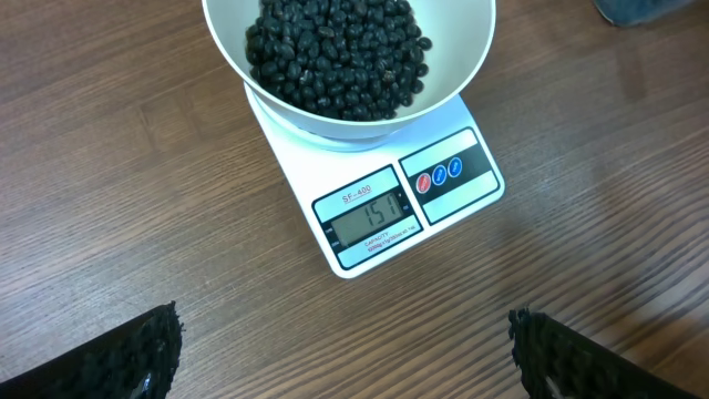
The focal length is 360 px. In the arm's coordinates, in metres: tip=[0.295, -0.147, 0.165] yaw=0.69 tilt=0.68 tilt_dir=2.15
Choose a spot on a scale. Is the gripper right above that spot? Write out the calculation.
Scale: at (384, 188)
Spot straight below the gripper: (332, 296)
Gap right in the image ≈ 0.036 m
Gap up in the image ≈ 0.078 m
Image right, in the arm's axes = (cos(yaw), sin(yaw)) = (cos(0.69), sin(0.69)) = (0.771, 0.637)
Image up, in the arm's axes = (-sin(yaw), cos(yaw)) = (-0.637, 0.771)
Move = gap right * image right + gap up * image up = 0.036 * (0.771, 0.637) + 0.078 * (-0.637, 0.771) = (-0.022, 0.083) m
New position = tip + move = (0.295, -0.147) + (-0.022, 0.083) = (0.273, -0.064) m
Length of the move = sqrt((-0.022)^2 + 0.083^2) = 0.086 m
Lined up (within 0.02 m)? 0.086 >= 0.02, so no
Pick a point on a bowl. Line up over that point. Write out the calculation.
Bowl: at (456, 21)
Spot straight below the gripper: (332, 296)
Gap right in the image ≈ 0.077 m
Gap up in the image ≈ 0.184 m
Image right, in the arm's axes = (cos(yaw), sin(yaw)) = (cos(0.69), sin(0.69)) = (0.771, 0.637)
Image up, in the arm's axes = (-sin(yaw), cos(yaw)) = (-0.637, 0.771)
Move = gap right * image right + gap up * image up = 0.077 * (0.771, 0.637) + 0.184 * (-0.637, 0.771) = (-0.058, 0.191) m
New position = tip + move = (0.295, -0.147) + (-0.058, 0.191) = (0.237, 0.044) m
Length of the move = sqrt((-0.058)^2 + 0.191^2) = 0.200 m
Lined up before moving (within 0.02 m)? 0.200 >= 0.02, so no
